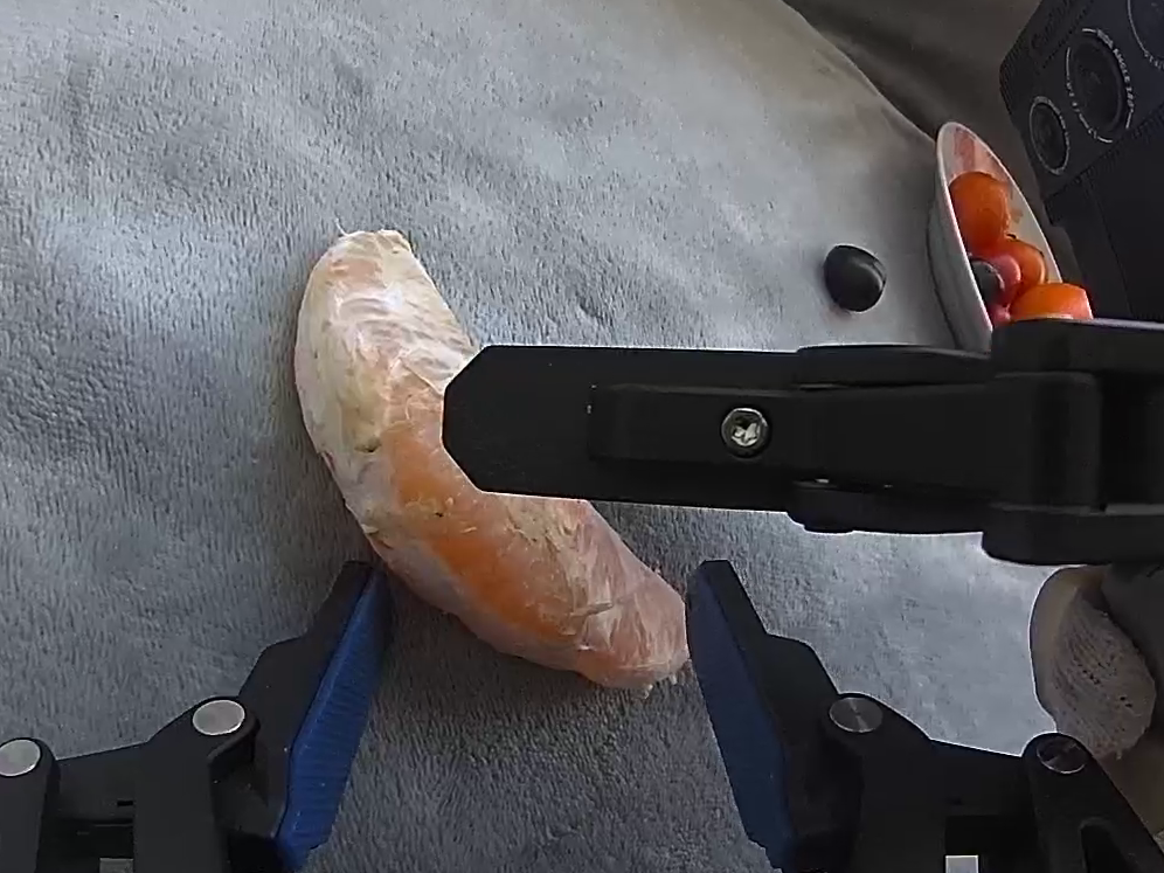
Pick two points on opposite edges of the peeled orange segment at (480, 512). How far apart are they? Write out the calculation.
True span ~ 9.0 cm
Edge pixels: (306, 285), (613, 686)
Span in the image = sqrt((613 - 306)**2 + (686 - 285)**2) = 505 px
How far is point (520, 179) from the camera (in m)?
0.171
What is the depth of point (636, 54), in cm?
21.5
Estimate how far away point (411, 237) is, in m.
0.149
